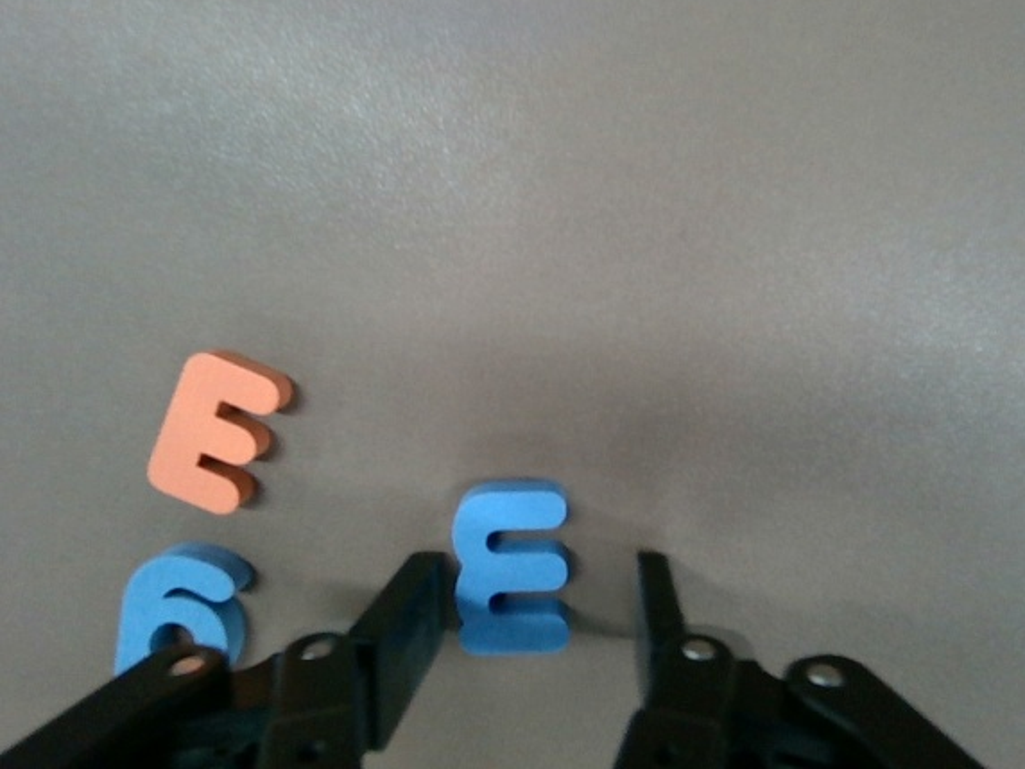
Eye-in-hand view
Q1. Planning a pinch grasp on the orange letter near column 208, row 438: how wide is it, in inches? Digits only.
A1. 0.8

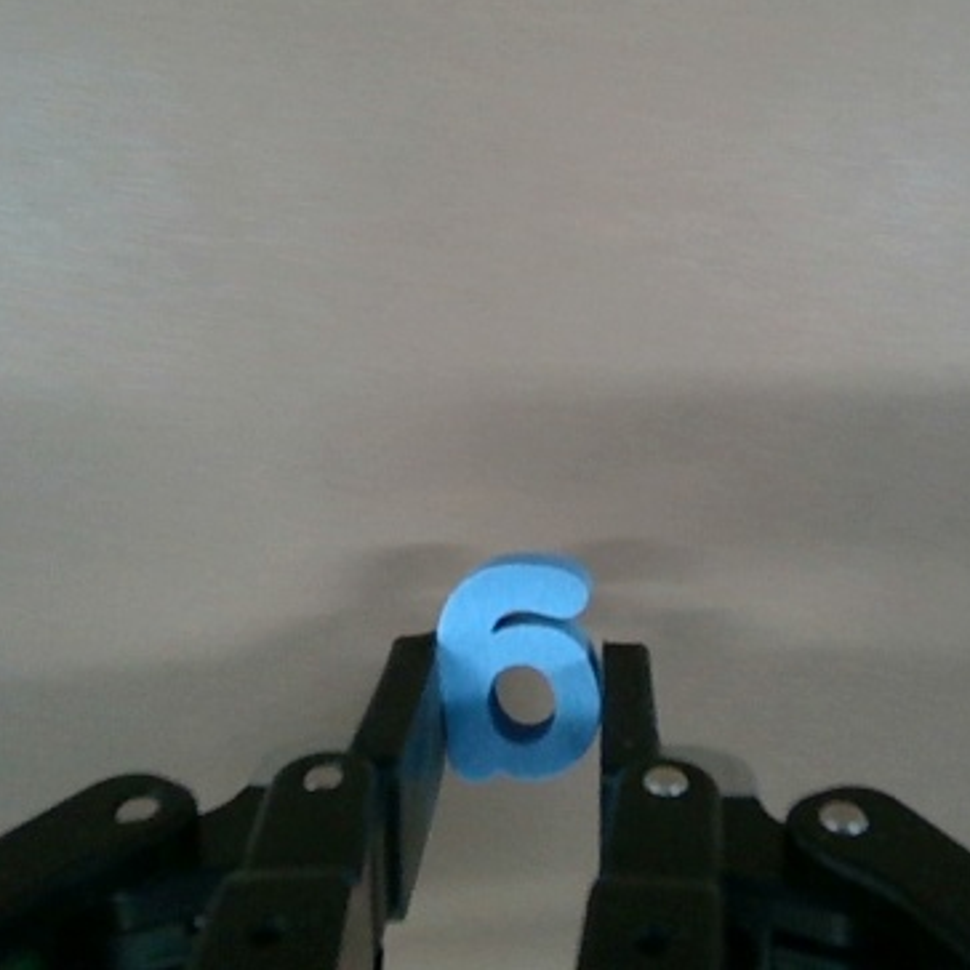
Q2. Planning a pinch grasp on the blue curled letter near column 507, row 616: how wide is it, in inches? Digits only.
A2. 0.9

